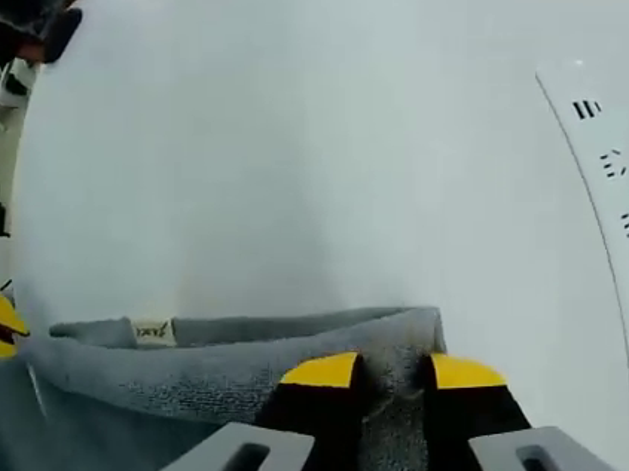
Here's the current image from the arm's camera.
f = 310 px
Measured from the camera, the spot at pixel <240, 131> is 7.2 inches away.
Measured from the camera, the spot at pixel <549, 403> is 5.0 inches away.
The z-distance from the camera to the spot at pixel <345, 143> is 6.6 inches.
